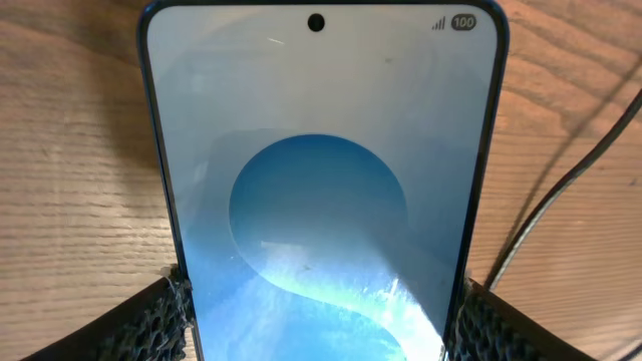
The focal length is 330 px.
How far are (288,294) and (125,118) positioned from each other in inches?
3.09

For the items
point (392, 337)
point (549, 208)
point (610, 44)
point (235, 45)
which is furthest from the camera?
point (549, 208)

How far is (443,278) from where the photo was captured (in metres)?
0.088

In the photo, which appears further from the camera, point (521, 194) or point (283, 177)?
point (521, 194)

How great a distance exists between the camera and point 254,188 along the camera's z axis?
81 mm

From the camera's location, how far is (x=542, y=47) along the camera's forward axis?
14.8cm

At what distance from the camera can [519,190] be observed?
0.176 meters

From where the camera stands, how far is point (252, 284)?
9.2cm

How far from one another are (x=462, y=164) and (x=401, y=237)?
0.077ft

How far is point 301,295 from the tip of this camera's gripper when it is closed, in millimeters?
6

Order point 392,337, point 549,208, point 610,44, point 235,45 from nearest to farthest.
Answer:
1. point 235,45
2. point 392,337
3. point 610,44
4. point 549,208

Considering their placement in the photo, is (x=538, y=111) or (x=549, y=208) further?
(x=549, y=208)

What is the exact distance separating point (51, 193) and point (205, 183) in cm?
6.9

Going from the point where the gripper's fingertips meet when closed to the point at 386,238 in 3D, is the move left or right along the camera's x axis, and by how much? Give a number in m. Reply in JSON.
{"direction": "right", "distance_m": 0.017}

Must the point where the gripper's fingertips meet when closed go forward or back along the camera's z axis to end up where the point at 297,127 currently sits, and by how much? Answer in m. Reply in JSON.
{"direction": "back", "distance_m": 0.020}

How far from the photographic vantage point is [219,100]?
7.3 cm

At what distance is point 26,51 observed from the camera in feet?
0.308

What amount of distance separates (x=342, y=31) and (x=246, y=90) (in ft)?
0.080

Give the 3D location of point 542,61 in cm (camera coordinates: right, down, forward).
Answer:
(10.2, -5.6, 15.1)

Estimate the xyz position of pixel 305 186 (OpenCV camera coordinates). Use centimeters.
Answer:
(-0.5, 0.1, 8.0)

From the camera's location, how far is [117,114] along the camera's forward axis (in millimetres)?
107

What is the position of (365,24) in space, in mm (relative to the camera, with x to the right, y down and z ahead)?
(9, -32, 67)

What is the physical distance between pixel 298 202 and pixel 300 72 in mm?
31

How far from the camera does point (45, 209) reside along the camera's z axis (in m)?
0.110

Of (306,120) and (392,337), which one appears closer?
(306,120)

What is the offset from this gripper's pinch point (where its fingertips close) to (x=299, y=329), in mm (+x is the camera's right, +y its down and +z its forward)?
(-6, 10, 1)

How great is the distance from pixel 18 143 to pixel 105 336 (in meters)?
0.077
